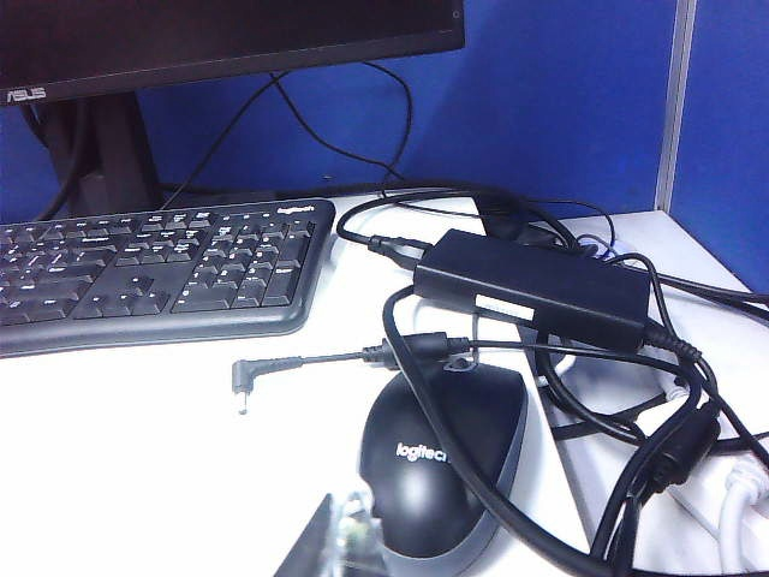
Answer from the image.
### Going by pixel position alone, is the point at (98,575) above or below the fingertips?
Below

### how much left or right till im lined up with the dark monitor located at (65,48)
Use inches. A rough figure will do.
Left: 9 inches

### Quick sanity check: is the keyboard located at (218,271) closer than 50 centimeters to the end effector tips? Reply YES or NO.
YES

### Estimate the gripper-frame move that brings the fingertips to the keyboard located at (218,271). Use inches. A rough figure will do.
Left: 4 inches, down: 4 inches, forward: 10 inches

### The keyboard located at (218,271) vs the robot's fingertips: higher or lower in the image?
Higher

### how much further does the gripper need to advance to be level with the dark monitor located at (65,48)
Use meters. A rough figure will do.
0.34 meters

